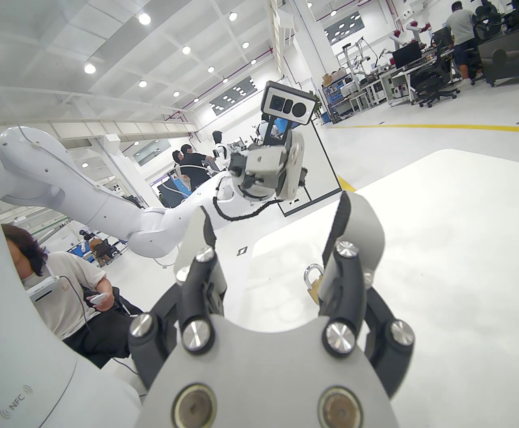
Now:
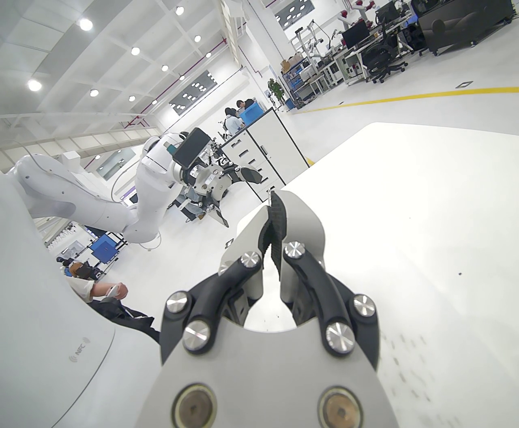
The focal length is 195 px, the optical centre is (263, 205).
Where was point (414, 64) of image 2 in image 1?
[467, 92]
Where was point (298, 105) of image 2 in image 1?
[334, 119]
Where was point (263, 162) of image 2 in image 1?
hidden
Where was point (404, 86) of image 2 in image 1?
[455, 113]
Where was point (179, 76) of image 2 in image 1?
[223, 79]
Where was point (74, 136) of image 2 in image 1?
[118, 121]
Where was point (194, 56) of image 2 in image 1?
[240, 61]
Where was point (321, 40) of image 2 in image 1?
[368, 58]
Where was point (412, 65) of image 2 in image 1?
[466, 93]
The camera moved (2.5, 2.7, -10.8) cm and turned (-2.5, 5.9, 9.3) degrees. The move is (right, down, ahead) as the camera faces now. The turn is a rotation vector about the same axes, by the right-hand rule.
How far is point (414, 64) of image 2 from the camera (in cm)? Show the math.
In image 1: (467, 92)
Lens distortion: too large to triangulate
Estimated depth: about 352.8 cm
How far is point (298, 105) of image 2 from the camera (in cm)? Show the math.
In image 1: (334, 119)
Lens distortion: small
Without the rotation = (334, 119) rotated by (2.5, -5.9, -9.3) degrees = (298, 102)
Parallax in y = 102 - 105 = -3 px, too small to triangulate
Estimated depth: about 634.7 cm
